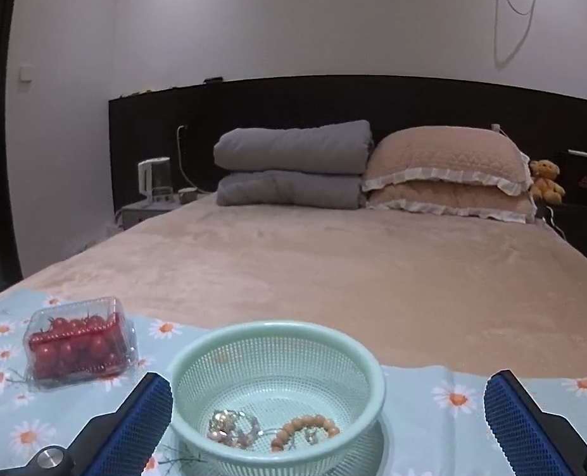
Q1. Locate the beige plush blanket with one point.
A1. (388, 277)

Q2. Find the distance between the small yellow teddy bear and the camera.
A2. 1.52 m

